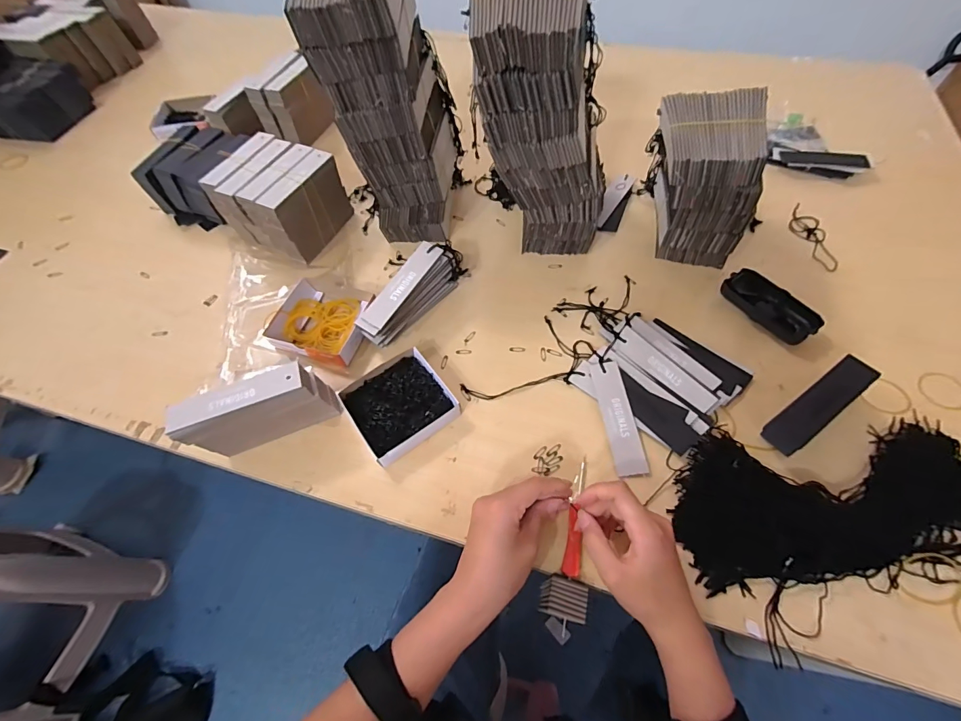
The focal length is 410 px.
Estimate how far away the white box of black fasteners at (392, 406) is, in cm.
45.4
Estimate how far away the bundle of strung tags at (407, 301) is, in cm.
51.7
